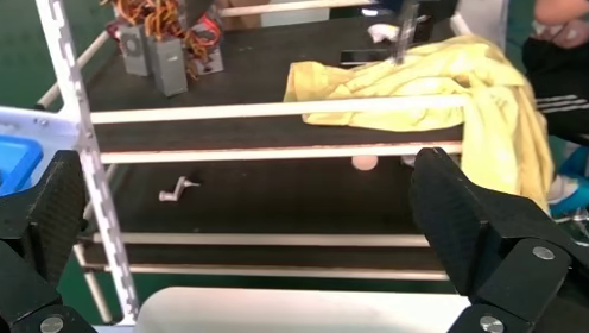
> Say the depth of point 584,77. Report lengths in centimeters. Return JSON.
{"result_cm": 135.2}
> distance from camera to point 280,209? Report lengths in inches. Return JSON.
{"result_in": 52.7}
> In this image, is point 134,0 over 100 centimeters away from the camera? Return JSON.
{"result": true}
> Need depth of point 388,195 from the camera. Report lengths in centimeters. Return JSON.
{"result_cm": 140.5}
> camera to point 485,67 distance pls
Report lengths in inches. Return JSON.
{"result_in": 48.5}
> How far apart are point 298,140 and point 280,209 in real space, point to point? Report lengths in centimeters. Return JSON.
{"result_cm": 23.7}
